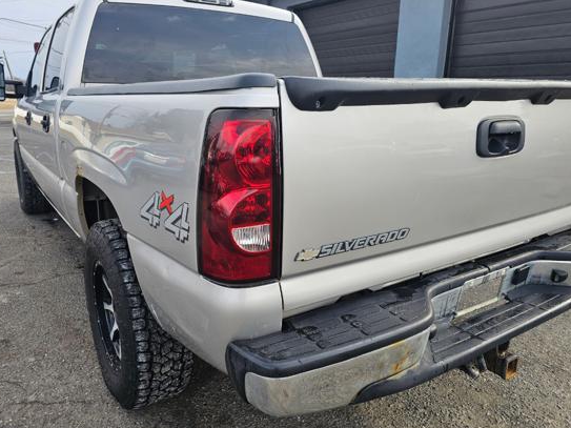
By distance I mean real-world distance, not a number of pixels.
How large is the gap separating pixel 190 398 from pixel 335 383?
108 cm

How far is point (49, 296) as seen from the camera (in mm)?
3198

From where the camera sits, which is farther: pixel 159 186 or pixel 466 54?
pixel 466 54

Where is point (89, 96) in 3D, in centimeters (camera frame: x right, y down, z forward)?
(-95, -57, 228)

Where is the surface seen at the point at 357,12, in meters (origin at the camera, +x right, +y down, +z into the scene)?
(1.23, -3.49, 8.09)

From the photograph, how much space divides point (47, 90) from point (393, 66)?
5670mm

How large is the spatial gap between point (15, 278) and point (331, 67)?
6934mm

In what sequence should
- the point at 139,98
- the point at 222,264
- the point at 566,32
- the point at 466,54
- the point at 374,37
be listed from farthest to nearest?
the point at 374,37, the point at 466,54, the point at 566,32, the point at 139,98, the point at 222,264

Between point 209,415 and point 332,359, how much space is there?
1003mm

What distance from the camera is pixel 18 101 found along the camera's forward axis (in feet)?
15.5

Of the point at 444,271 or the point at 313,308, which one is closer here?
the point at 313,308

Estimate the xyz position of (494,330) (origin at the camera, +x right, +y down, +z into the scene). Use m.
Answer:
(0.80, 0.44, 1.77)

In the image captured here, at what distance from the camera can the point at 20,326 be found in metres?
2.78

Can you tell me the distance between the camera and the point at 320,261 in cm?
147

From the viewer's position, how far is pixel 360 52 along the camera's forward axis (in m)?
8.14

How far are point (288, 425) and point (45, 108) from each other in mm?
2532

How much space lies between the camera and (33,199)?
5.07 metres

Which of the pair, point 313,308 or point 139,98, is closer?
point 313,308

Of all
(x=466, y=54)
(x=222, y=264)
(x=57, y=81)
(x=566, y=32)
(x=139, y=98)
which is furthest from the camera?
(x=466, y=54)

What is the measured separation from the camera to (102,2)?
2.80 metres

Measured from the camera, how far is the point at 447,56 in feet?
22.4

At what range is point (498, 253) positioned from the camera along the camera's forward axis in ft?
6.67

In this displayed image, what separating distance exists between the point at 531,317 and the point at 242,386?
123 centimetres
